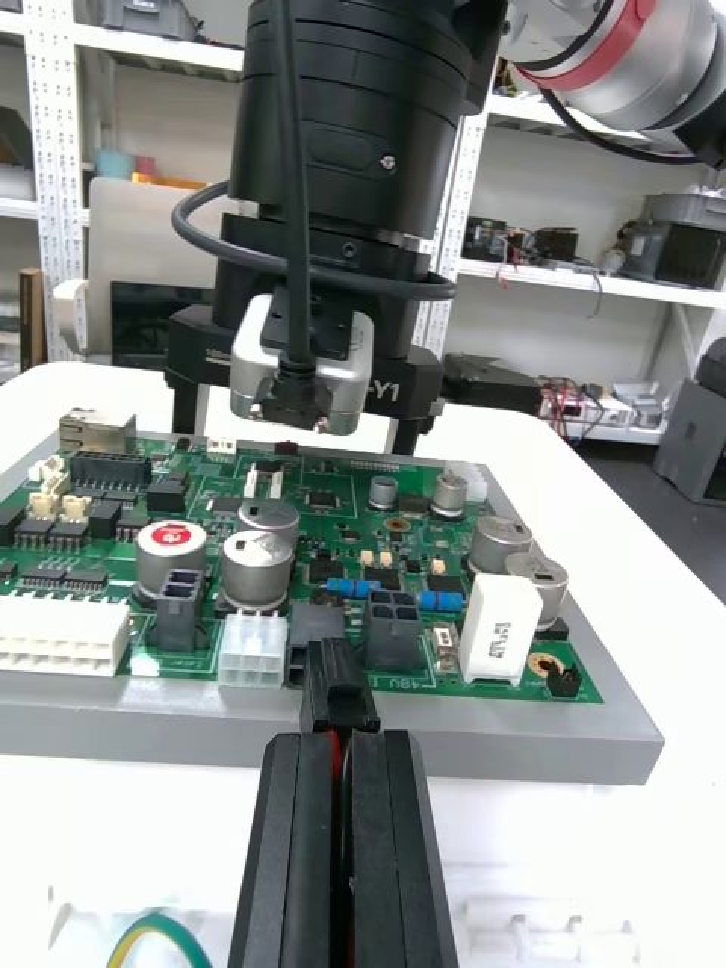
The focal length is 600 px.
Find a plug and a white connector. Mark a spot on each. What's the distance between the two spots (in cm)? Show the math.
Plug: at (336, 699), depth ≈ 10.8 cm
White connector: at (62, 636), depth ≈ 11.9 cm
Offset across the image ≈ 5.6 cm
Depth offset = 11.9 − 10.8 = 1.1 cm
Distance = √(offset across the image² + depth offset²) = √(5.6² + 1.1²) = 5.7 cm
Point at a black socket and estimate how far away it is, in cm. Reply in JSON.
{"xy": [316, 623], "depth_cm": 13.2}
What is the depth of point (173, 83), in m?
2.228
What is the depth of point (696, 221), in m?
2.315
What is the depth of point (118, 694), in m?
0.118
